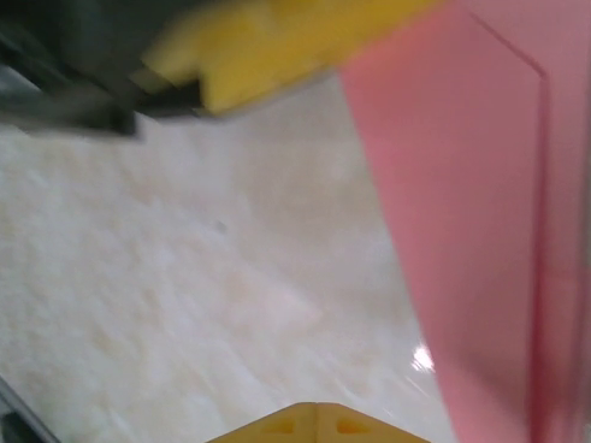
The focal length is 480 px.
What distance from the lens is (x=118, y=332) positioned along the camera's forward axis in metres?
0.24

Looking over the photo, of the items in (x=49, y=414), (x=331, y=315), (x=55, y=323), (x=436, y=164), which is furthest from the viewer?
(x=49, y=414)

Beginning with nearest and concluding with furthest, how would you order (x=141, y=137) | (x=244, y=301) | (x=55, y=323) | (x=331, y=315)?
(x=331, y=315) → (x=244, y=301) → (x=141, y=137) → (x=55, y=323)

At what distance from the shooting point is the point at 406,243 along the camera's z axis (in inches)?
4.76

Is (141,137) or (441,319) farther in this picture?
(141,137)

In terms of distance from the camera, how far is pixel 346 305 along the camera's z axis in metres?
0.14

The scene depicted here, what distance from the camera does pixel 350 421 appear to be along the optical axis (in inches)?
3.11

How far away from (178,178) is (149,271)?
1.92 inches

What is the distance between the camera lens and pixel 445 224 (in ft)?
0.37

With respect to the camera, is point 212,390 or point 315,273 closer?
point 315,273

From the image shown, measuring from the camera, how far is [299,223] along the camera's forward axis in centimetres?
14.6

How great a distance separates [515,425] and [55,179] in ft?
0.85

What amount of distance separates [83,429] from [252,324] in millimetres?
188

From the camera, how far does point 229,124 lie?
165mm

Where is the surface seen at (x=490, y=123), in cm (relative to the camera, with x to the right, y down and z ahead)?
(4.3, -2.2, 10.4)

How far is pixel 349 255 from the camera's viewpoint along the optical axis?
134 millimetres

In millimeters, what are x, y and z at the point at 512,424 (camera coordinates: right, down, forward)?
(50, 47, 104)

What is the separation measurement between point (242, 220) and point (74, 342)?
178 mm

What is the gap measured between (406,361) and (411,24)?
8.5 centimetres

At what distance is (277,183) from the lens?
0.496 feet

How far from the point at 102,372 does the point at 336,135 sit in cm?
20.1

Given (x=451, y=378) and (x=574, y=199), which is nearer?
(x=574, y=199)

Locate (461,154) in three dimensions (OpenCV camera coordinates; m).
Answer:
(0.038, -0.015, 0.109)
